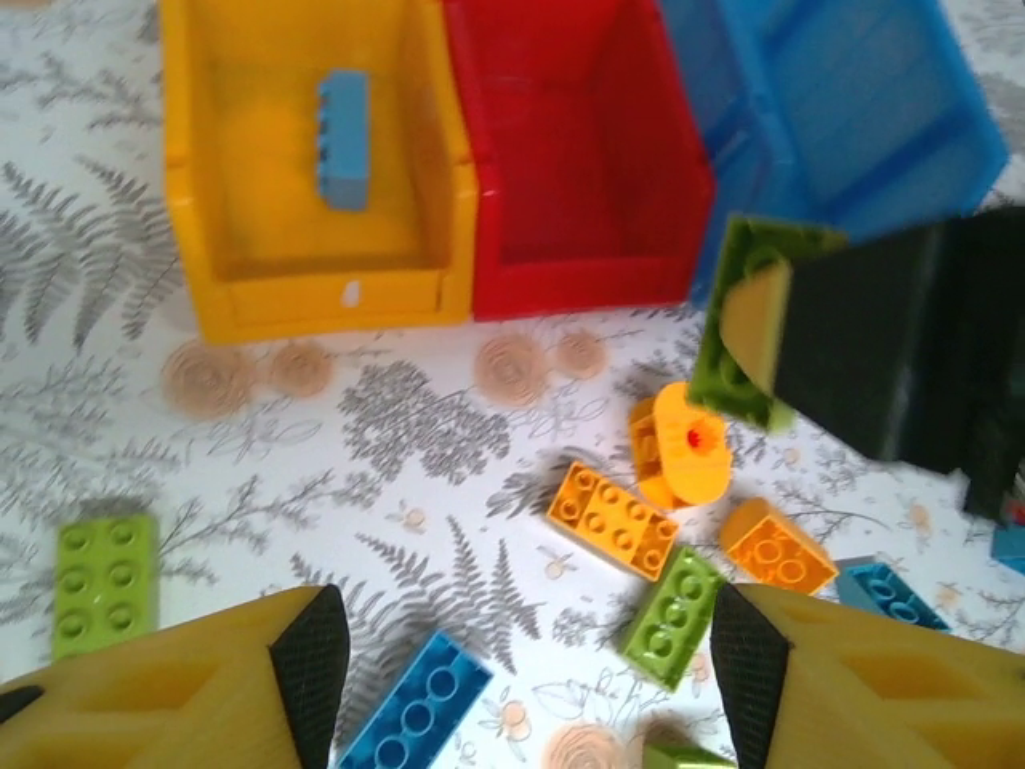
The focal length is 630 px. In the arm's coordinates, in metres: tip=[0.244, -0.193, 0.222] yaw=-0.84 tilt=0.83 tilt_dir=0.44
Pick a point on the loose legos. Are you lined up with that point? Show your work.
Loose legos: at (612, 518)
Going straight down, the gripper lands at: (391, 604)
Gap right in the picture ≈ 0.102 m
Gap up in the picture ≈ 0.039 m
Picture right, in the arm's axes = (cos(yaw), sin(yaw)) = (cos(-0.84), sin(-0.84)) = (0.667, -0.745)
Picture up, in the arm's axes = (-sin(yaw), cos(yaw)) = (0.745, 0.667)
Move = gap right × picture right + gap up × picture up = 0.102 × (0.667, -0.745) + 0.039 × (0.745, 0.667) = (0.097, -0.050) m
Goal = tip + move = (0.244, -0.193) + (0.097, -0.050) = (0.341, -0.243) m
Distance to move = √(0.097² + (-0.050)²) = 0.109 m
Lined up (within 0.02 m)? 0.109 ≥ 0.02, so no
